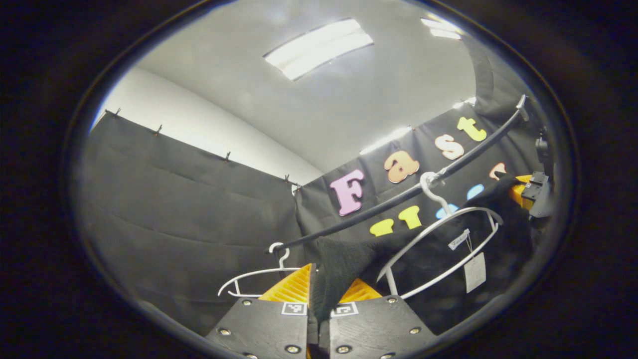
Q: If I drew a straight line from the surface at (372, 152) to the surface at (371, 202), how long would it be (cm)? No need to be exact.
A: ~48 cm
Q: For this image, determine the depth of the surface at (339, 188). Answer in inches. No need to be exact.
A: ~50 in
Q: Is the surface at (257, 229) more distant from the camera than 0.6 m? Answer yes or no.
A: yes
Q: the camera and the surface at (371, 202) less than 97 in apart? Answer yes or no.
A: yes
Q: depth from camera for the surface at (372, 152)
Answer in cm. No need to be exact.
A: ~124 cm
